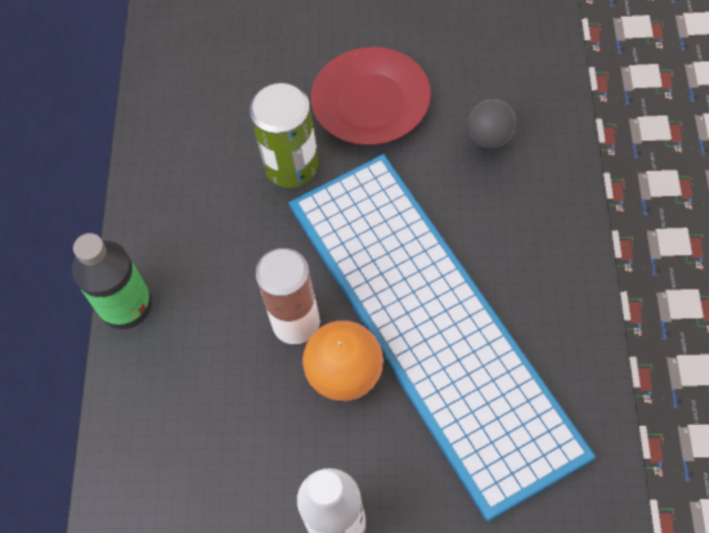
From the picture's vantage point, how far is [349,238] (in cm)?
110.6

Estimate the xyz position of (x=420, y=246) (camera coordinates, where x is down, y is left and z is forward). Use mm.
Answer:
(-22, -75, 1095)

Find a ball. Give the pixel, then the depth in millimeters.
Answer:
(492, 124), 1125 millimeters

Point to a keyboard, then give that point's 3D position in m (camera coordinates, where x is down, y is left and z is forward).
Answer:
(441,339), at (0.079, -0.095, 1.040)

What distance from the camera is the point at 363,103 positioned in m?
1.208

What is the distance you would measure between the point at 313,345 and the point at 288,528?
189 millimetres

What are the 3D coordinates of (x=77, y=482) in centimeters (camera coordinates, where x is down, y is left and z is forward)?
(23.0, 29.5, 100.7)

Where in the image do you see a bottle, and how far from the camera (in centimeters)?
[111, 282], 99.9 centimeters

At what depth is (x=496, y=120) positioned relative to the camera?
3.688ft

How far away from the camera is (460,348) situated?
40.72 inches

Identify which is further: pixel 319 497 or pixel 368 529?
pixel 368 529

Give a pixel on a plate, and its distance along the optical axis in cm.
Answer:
(371, 95), 121.3 cm

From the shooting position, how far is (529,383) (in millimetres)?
1011

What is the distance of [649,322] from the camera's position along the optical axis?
6.718 ft

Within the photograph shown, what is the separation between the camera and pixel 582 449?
38.49 inches

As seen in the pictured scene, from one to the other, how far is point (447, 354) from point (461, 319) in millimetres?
45

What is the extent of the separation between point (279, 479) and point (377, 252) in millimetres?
279

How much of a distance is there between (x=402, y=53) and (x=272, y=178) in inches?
9.40

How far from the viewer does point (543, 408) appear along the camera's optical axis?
997 millimetres
